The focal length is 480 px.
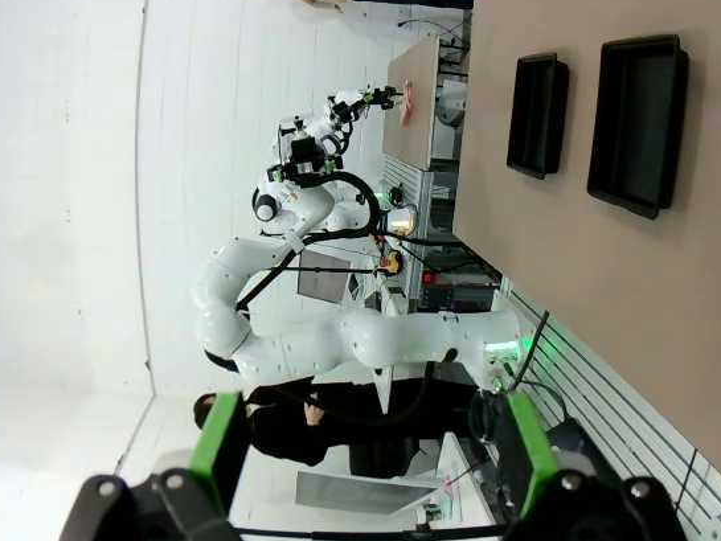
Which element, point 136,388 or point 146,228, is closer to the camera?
point 146,228

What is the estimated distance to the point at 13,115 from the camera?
2713mm

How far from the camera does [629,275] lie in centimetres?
48.7

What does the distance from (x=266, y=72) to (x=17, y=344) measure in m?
2.90

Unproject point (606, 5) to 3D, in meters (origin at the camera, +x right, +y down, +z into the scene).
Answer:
(0.321, -0.346, 0.492)

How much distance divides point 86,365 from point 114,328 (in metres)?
0.43

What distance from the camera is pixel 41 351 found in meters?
3.15

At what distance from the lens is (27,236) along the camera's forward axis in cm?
293.9

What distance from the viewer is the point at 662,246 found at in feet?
1.41

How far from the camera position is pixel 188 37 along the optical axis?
286.9cm

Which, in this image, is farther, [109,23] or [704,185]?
[109,23]

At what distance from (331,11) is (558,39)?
2905 mm

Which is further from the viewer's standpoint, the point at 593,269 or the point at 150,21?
the point at 150,21

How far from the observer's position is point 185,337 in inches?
131.84

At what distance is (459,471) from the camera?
1263mm

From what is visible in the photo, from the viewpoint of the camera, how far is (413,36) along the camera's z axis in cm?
321.4

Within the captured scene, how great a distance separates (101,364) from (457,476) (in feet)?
10.01

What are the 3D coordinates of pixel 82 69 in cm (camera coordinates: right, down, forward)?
(-198.1, -142.4, 275.1)

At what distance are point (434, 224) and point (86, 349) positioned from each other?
281.5 centimetres

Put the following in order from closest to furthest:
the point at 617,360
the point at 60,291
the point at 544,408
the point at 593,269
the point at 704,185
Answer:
the point at 704,185, the point at 617,360, the point at 593,269, the point at 544,408, the point at 60,291

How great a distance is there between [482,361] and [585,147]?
0.59m

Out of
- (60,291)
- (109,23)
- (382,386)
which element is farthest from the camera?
(60,291)

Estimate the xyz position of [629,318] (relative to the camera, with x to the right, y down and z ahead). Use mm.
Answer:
(308, 55, 482)
